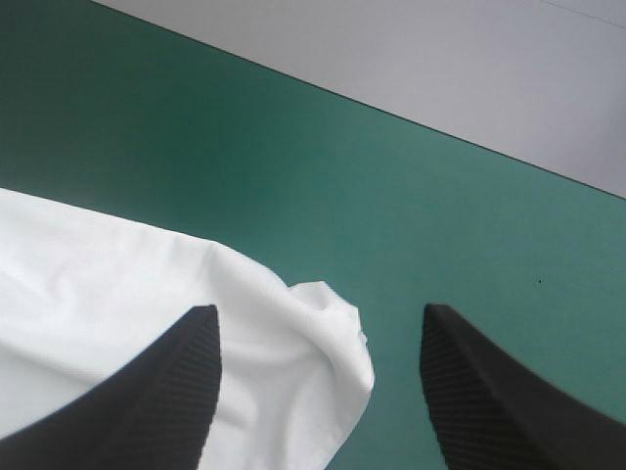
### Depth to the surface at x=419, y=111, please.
That's 19.9 inches.

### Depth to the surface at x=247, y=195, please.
That's 17.0 inches.

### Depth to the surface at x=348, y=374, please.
That's 14.2 inches.

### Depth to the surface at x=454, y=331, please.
That's 4.0 inches.

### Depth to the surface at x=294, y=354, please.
That's 14.3 inches.

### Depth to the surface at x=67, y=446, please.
That's 2.5 inches.

